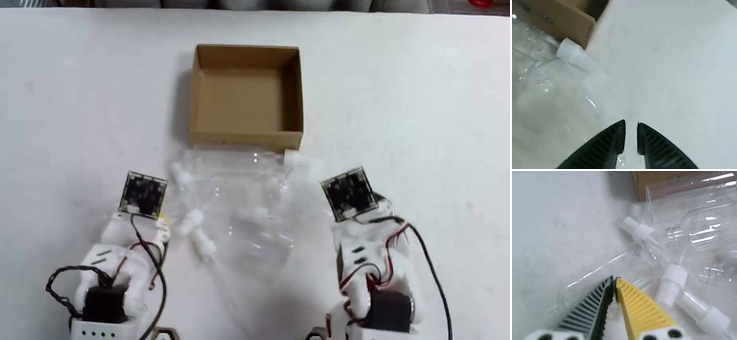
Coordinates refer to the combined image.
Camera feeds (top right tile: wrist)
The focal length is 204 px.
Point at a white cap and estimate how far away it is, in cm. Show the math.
Pixel: (573, 52)
Edges: (563, 60), (574, 43)
Apparent span = sqrt((574 - 563)^2 + (60 - 43)^2) = 20 px
Actual span ≈ 2.2 cm
Depth = focal length * actual span / apparent span = 204 * 2.2 / 20 = 22.4 cm
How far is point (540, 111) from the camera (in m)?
0.197
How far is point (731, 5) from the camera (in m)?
0.450
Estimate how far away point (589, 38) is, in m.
0.223
